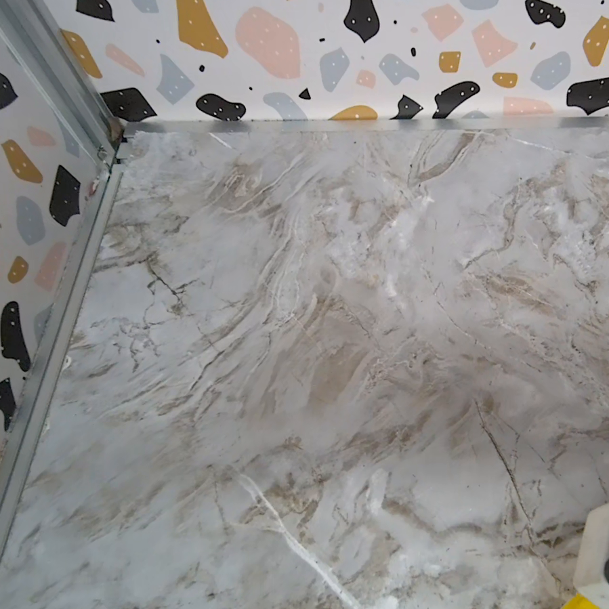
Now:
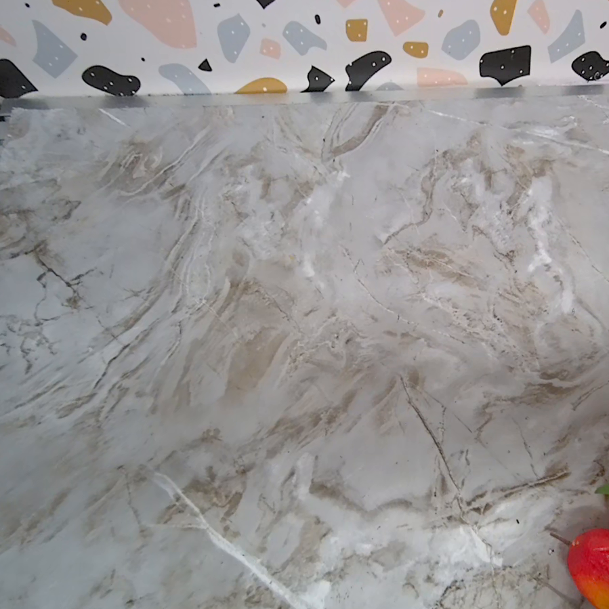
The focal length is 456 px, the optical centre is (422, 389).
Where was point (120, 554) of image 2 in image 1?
[205, 548]
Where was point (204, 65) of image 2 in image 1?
[304, 94]
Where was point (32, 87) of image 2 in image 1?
[152, 112]
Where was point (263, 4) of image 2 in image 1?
[364, 38]
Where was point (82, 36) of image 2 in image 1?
[201, 68]
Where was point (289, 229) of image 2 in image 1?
[374, 250]
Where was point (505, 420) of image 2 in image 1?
[580, 453]
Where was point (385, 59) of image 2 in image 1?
[474, 89]
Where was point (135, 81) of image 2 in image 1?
[241, 108]
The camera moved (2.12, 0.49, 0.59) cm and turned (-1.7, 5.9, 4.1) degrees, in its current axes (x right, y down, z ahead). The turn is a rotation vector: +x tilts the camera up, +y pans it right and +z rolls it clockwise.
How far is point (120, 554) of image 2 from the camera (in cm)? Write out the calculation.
Same point in image 1: (205, 548)
Lens distortion: small, but non-square pixels can throw off triangulation
Depth ≈ 28.6 cm
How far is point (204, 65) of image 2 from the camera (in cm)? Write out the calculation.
Same point in image 1: (304, 94)
Lens distortion: small, but non-square pixels can throw off triangulation
Depth ≈ 44.6 cm
